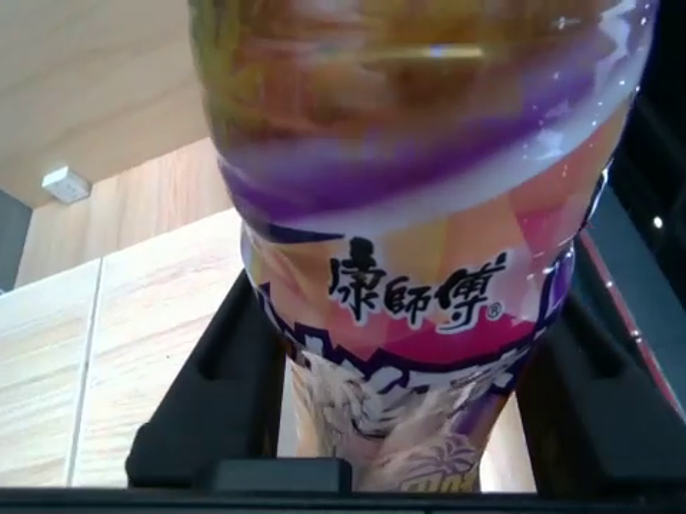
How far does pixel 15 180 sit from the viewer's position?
1.248m

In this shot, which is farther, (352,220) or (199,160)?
(199,160)

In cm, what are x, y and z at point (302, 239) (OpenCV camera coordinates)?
(-0.6, -0.3, 6.8)

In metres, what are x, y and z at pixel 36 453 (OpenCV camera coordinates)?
(-0.206, 0.132, 0.320)

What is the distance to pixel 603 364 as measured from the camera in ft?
0.270

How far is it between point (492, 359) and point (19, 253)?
1448 mm

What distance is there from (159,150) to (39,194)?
0.362 metres

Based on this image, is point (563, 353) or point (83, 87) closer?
point (563, 353)

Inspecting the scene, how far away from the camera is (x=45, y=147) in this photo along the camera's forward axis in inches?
46.94

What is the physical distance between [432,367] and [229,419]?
0.111ft

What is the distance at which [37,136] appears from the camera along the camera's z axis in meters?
1.166

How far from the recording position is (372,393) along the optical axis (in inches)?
3.25

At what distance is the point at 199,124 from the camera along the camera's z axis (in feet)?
3.981

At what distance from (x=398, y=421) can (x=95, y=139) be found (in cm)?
132.1

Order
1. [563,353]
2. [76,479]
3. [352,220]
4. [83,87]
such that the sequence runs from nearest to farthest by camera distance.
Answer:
[352,220], [563,353], [76,479], [83,87]

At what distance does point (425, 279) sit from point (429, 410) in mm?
30

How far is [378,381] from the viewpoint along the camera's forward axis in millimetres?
80

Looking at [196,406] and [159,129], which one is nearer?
[196,406]

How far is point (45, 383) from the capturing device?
1.136 feet

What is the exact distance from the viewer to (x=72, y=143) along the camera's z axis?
119.4 centimetres

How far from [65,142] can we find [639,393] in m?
1.374

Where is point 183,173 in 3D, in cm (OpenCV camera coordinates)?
(-40.0, -21.2, 118.9)

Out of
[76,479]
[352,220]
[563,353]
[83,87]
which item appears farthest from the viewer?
[83,87]
